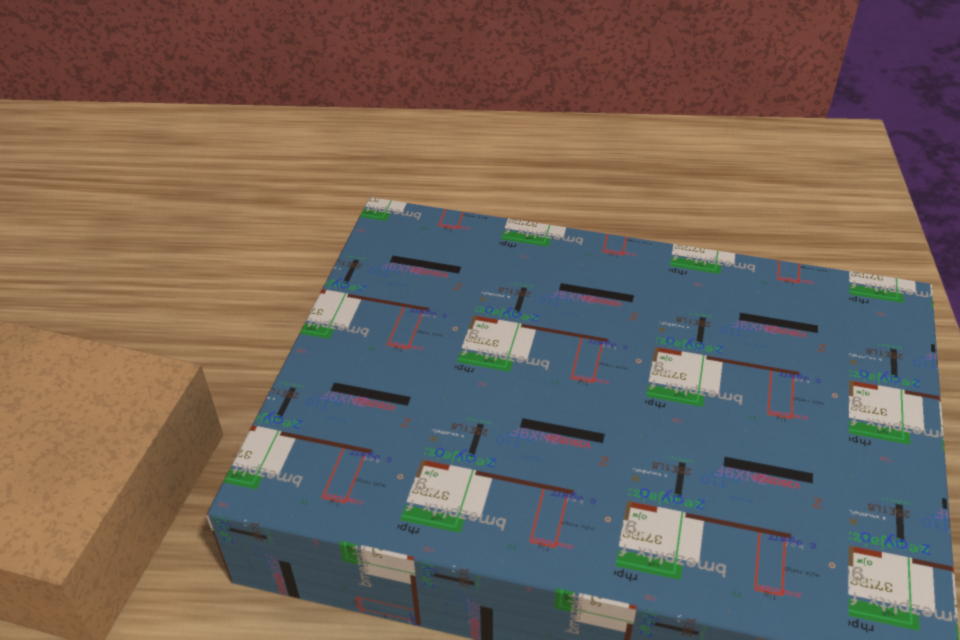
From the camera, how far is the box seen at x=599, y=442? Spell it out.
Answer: thirty-one centimetres
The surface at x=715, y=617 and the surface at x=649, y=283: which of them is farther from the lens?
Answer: the surface at x=649, y=283
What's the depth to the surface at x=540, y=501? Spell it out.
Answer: twenty-nine centimetres
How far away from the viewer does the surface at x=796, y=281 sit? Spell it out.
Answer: thirty-six centimetres
